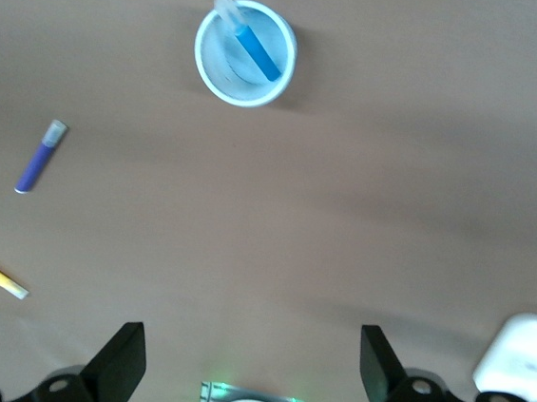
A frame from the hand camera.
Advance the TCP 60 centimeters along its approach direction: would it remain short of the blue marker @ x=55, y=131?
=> no
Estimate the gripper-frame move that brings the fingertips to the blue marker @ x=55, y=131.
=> It's 27.8 centimeters to the left, 11.2 centimeters up and 32.7 centimeters forward.
